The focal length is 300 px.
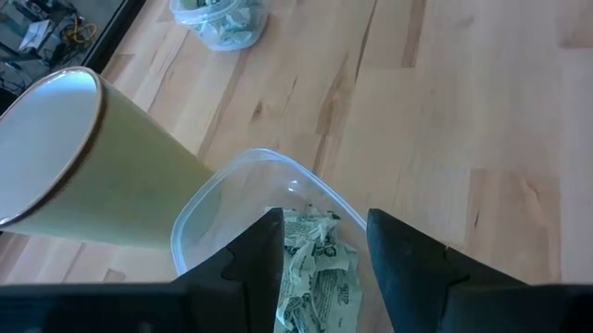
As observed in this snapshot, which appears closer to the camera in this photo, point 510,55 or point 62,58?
point 510,55

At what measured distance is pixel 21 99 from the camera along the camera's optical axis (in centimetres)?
17.8

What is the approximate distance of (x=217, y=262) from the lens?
6.7 cm

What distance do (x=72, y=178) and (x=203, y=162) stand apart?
0.13 m

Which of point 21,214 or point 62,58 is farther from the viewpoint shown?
point 62,58

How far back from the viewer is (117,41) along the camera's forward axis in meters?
0.42

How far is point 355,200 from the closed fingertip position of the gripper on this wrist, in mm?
96

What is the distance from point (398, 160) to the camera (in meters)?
0.20

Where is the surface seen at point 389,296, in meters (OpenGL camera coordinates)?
(0.026, -0.037, -0.086)

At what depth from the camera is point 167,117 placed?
0.31 m

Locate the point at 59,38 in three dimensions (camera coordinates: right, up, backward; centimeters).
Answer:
(-211.3, 116.0, -261.9)

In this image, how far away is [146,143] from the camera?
0.17 m

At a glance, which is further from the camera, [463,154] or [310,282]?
[463,154]

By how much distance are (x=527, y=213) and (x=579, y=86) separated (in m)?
0.09

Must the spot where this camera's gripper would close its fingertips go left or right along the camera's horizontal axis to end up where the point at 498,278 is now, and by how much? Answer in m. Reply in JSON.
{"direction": "right", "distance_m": 0.030}

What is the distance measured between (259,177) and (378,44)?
0.487 ft

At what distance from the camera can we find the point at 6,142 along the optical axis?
6.60 inches

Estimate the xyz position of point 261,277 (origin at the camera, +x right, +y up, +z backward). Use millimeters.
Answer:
(-9, -25, -70)

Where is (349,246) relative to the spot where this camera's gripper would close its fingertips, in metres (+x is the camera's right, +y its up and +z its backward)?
(0.020, -0.028, -0.072)

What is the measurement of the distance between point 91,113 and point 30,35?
347.9 centimetres

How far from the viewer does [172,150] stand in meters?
0.20

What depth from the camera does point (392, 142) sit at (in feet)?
0.69

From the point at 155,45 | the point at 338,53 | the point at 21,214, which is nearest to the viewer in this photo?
the point at 21,214

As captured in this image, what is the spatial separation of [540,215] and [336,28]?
0.712ft

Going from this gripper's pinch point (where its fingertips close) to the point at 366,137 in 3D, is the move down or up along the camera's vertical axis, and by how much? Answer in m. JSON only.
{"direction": "up", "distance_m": 0.043}

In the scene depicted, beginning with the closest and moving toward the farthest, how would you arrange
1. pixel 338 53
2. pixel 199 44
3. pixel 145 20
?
pixel 338 53 → pixel 199 44 → pixel 145 20

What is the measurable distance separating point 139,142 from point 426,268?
0.524ft
